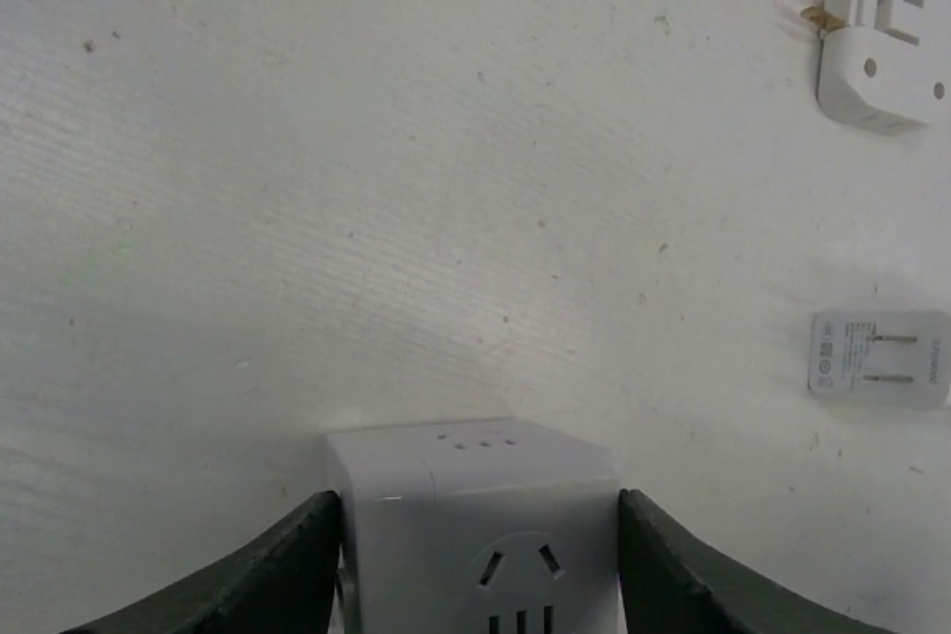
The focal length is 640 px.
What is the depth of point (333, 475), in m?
0.156
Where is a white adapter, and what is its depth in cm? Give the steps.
Location: (927, 361)
Edges: (921, 312), (921, 407)
Apparent size = 407 - 312 = 95 px
Physical size ≈ 3.0 cm
Distance from the camera = focal length * physical size / apparent size = 640 * 3.0 / 95 = 20.2 cm
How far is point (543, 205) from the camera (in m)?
0.192
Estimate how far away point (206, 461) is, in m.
0.163
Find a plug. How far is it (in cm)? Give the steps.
Location: (480, 568)
Edges: (341, 591), (615, 565)
Apparent size = sqrt((615 - 341)^2 + (591 - 565)^2) = 275 px
Physical size ≈ 5.8 cm
Distance from the camera = focal length * physical size / apparent size = 640 * 5.8 / 275 = 13.5 cm
